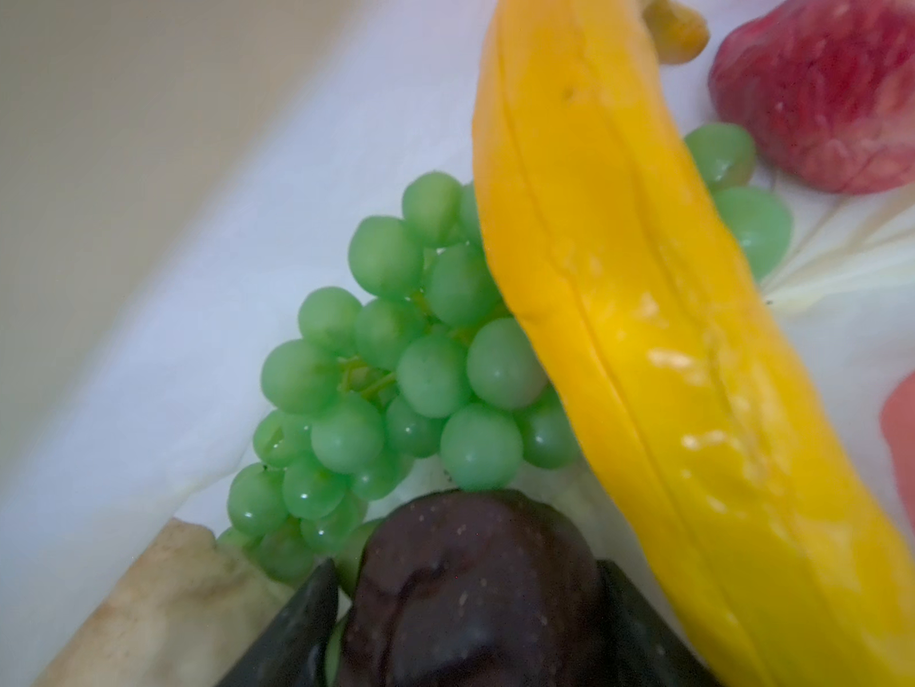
[request] In its own camera frame, must the tool tip rise or drop to point straight at the strawberry? Reply in plain English.
[reply] Up.
[request] For alignment with the strawberry, is a left correction of the hand required? Write 1 for yes and 0 for no.
[reply] 0
[request] 1.9 cm forward along the gripper axis — would that still leave it short of the strawberry? Write 1 for yes and 0 for no.
[reply] 1
